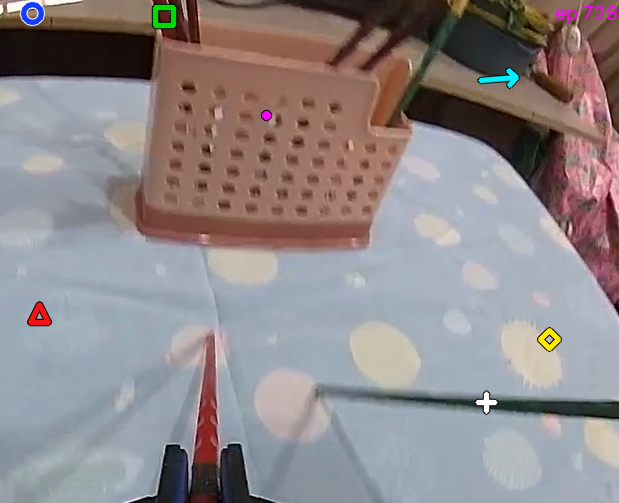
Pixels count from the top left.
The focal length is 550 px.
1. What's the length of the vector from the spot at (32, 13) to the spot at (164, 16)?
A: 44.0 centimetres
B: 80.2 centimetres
A
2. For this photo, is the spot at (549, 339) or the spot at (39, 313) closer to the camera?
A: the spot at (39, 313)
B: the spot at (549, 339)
A
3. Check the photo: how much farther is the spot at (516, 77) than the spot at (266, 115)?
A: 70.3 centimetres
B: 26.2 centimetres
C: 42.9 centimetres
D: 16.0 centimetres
A
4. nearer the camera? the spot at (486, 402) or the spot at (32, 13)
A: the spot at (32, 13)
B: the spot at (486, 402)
B
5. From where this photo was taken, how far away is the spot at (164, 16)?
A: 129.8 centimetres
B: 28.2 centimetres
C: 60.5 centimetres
B
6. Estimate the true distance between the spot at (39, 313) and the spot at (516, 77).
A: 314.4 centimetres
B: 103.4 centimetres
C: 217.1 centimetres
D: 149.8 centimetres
B
